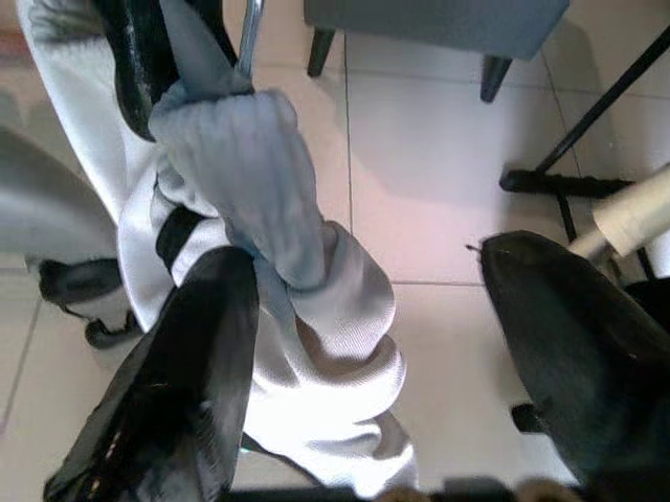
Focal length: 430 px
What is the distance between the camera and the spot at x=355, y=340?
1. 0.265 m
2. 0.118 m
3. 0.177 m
2
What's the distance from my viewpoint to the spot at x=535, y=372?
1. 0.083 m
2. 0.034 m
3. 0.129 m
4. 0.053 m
1
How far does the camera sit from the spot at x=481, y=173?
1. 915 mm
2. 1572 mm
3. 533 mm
1
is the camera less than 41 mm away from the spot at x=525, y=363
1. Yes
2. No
2
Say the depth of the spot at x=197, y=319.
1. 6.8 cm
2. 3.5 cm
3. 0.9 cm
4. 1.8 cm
1
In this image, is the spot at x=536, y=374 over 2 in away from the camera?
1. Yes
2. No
1
